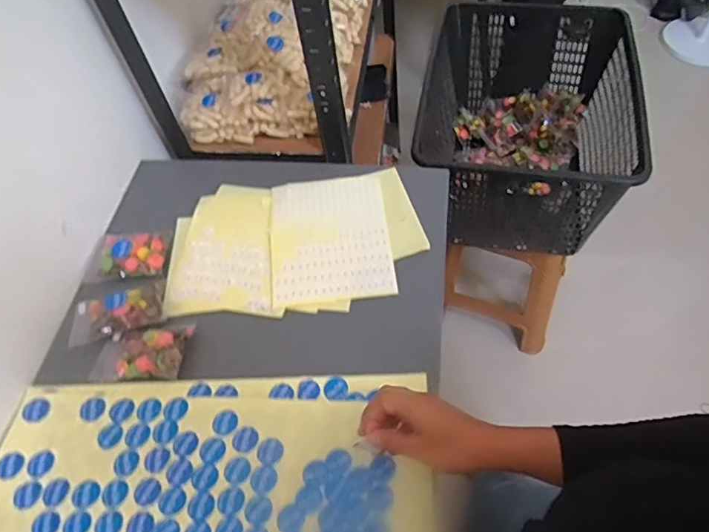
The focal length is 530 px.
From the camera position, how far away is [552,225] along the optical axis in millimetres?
1038

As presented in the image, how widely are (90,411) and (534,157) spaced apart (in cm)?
100.5

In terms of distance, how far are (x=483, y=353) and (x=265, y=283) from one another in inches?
40.96

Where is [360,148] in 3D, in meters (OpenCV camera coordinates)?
(0.016, -0.308, 1.400)

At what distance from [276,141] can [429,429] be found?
1.909 feet

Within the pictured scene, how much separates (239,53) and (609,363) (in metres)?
1.401

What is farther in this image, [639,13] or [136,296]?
[639,13]

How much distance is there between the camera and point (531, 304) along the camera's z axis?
1.347m

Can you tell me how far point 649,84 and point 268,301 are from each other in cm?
193.5

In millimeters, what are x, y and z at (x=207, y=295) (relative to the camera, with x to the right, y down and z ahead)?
(-190, 39, 713)

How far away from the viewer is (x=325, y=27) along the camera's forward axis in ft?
2.318

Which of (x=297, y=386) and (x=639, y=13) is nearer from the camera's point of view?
(x=297, y=386)

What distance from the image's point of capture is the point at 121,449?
613mm

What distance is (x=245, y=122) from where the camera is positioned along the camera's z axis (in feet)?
2.906

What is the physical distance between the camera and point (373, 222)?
0.749 meters

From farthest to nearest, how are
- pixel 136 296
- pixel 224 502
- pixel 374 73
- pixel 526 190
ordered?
1. pixel 374 73
2. pixel 526 190
3. pixel 136 296
4. pixel 224 502

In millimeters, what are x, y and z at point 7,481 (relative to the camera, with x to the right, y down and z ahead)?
(-371, 232, 607)

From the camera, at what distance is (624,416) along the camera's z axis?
1561 millimetres

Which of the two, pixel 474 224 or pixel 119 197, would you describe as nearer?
pixel 119 197

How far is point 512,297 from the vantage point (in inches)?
66.19

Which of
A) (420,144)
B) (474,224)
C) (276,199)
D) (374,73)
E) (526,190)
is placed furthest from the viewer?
(374,73)

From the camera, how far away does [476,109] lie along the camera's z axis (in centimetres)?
130.5

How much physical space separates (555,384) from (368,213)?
1.117 meters
